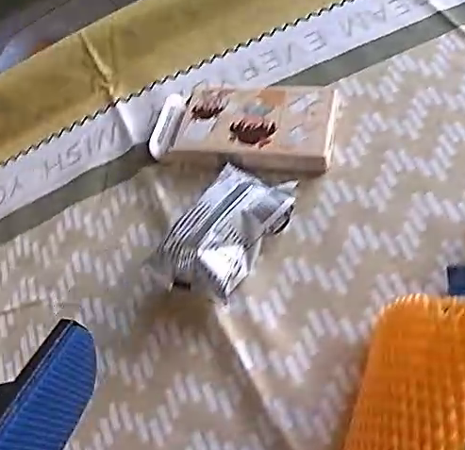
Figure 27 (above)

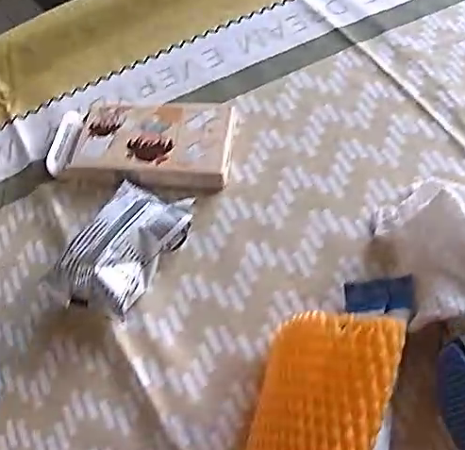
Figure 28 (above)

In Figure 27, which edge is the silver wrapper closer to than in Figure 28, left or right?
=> right
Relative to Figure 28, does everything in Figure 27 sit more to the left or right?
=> right
